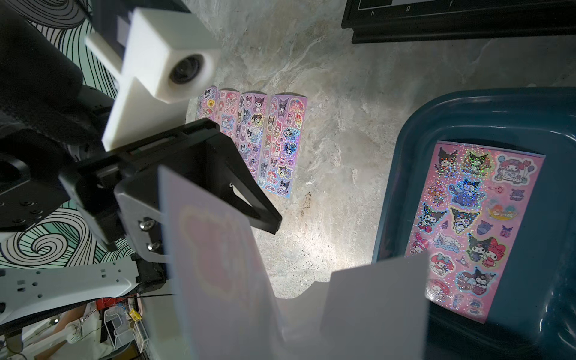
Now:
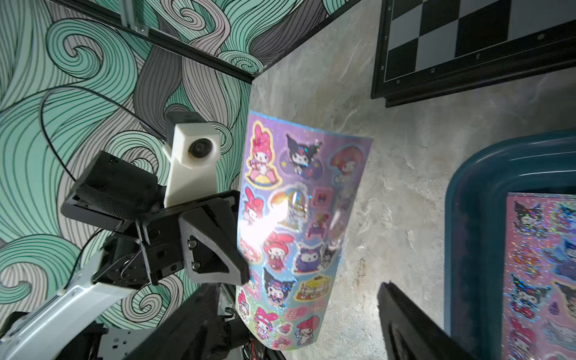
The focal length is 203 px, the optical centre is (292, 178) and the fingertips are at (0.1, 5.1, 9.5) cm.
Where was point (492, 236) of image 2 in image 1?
[418, 175]
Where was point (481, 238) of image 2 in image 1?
[410, 175]
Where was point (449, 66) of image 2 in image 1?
[424, 6]
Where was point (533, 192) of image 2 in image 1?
[454, 141]
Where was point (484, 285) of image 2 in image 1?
[404, 211]
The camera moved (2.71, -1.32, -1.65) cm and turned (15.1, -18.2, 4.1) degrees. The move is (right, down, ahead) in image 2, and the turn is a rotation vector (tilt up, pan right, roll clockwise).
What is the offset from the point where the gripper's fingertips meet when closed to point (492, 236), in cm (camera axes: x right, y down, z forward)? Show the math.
In image 1: (418, 175)
Lens distortion: small
With the camera's turn undone = (418, 175) rotated by (-15.1, 18.2, -4.1) degrees = (542, 223)
Disparity in x = 542 - 492 = 50 px
Pixels from centre = 542 - 292 = 250 px
Depth = (focal length * move right - pixels from centre * move ahead) / disparity = (203 * 2.71 - 250 * (-1.65)) / 50 = (550.13 - (-412.5)) / 50 = 962.63 / 50 = 19.3 cm
Right of the camera ~ 19.0 cm
Down from the camera ~ 5.2 cm
From the fingertips = (right, down, depth) - fingertips = (19.0, 5.2, 19.3) - (0.1, 5.1, 9.5) = (18.9, 0.1, 9.8) cm
Between the fingers? no
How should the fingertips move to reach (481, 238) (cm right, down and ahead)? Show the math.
In image 1: (410, 175)
Lens distortion: small
With the camera's turn undone = (410, 175) rotated by (-15.1, 18.2, -4.1) degrees = (528, 223)
Disparity in x = 528 - 481 = 47 px
Pixels from centre = 528 - 292 = 236 px
Depth = (focal length * move right - pixels from centre * move ahead) / disparity = (203 * 2.71 - 236 * (-1.65)) / 47 = (550.13 - (-389.4)) / 47 = 939.53 / 47 = 20.0 cm
Right of the camera ~ 18.7 cm
Down from the camera ~ 5.5 cm
From the fingertips = (right, down, depth) - fingertips = (18.7, 5.5, 20.0) - (0.1, 5.1, 9.5) = (18.6, 0.4, 10.5) cm
Between the fingers? no
